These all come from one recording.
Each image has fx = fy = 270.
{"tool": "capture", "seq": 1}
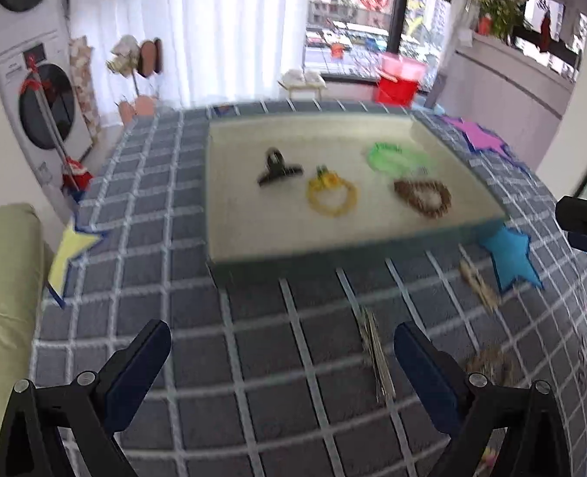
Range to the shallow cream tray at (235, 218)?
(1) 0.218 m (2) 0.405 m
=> (1) 0.218 m
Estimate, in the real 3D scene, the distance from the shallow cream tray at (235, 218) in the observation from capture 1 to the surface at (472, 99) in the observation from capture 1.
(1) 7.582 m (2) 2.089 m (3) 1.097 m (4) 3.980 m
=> (2) 2.089 m
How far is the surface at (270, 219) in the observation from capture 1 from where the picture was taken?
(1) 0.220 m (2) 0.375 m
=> (1) 0.220 m
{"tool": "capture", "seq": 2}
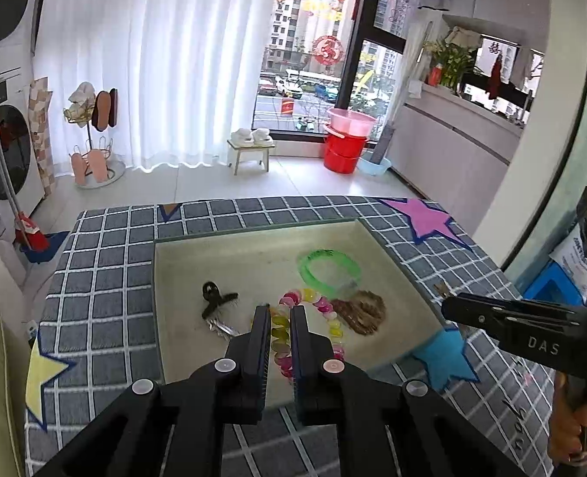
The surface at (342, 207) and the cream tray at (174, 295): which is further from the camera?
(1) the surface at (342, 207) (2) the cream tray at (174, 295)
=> (1) the surface at (342, 207)
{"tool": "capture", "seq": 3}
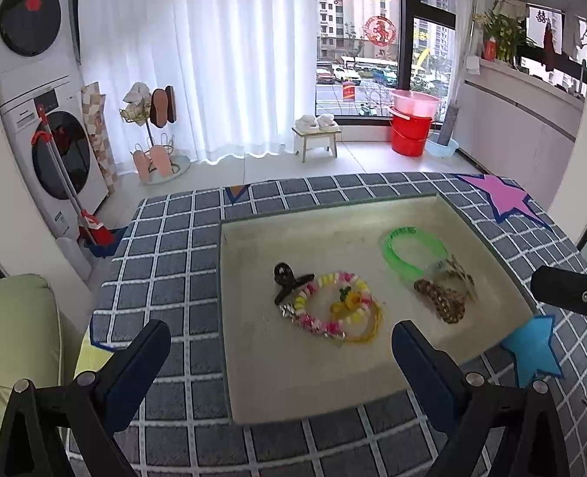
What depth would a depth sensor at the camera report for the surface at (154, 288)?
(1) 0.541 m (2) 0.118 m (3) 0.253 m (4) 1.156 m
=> (3) 0.253 m
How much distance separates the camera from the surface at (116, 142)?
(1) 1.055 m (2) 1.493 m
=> (2) 1.493 m
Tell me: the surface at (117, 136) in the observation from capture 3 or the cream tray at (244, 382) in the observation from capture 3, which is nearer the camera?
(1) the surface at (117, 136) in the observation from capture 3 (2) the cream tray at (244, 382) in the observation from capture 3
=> (2) the cream tray at (244, 382) in the observation from capture 3
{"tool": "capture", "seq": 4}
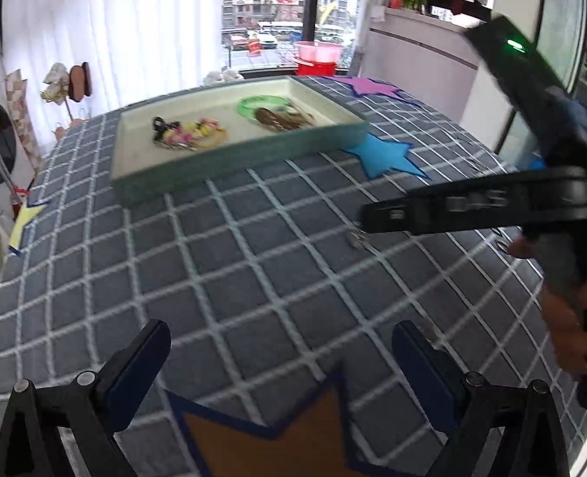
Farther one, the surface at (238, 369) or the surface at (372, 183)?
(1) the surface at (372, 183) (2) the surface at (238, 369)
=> (1) the surface at (372, 183)
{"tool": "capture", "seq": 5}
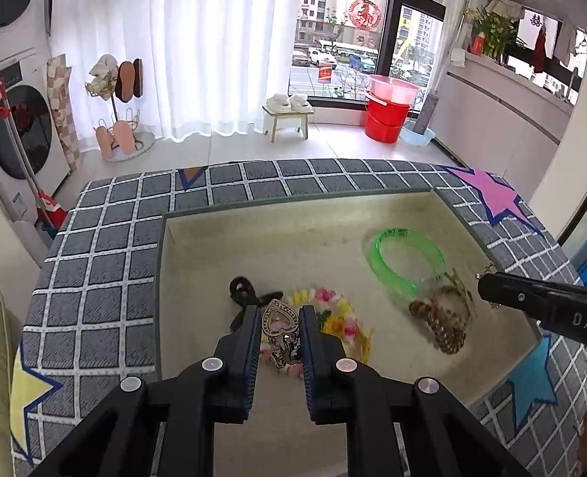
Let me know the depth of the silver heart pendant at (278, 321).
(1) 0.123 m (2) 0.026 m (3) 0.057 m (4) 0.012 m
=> (1) 0.123 m
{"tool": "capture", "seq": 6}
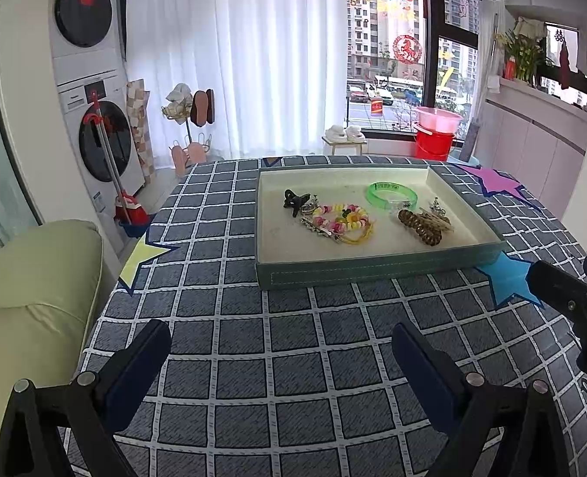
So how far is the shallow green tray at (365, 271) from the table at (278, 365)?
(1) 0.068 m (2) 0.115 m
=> (2) 0.115 m
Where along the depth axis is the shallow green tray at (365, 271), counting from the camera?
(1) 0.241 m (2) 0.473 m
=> (1) 0.241 m
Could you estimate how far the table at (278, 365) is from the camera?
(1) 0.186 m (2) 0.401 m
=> (1) 0.186 m
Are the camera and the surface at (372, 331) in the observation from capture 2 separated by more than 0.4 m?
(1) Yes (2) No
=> (2) No
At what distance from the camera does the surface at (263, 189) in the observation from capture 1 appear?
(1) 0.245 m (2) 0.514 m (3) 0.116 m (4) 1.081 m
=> (1) 0.245 m
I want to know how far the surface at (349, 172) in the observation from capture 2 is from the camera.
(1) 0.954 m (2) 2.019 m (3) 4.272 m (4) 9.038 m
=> (2) 2.019 m
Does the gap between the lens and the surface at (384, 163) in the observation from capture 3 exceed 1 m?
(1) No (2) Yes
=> (2) Yes
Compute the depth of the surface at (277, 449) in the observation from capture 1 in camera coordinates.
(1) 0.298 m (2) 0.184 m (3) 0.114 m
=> (3) 0.114 m
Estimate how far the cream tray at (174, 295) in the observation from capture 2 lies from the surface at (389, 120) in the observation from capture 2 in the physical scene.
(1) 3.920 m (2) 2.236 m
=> (2) 2.236 m
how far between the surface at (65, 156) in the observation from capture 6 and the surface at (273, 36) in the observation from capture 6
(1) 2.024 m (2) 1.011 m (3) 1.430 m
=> (3) 1.430 m
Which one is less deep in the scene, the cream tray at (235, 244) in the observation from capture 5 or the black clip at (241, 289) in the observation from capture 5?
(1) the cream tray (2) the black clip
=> (2) the black clip
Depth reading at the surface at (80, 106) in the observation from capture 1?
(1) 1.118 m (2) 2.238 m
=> (1) 1.118 m
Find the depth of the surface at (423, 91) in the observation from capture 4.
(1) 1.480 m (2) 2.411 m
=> (1) 1.480 m
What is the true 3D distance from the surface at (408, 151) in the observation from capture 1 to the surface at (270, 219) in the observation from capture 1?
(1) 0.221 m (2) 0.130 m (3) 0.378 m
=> (1) 0.221 m
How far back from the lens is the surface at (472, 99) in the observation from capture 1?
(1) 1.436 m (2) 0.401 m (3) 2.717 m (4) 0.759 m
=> (1) 1.436 m
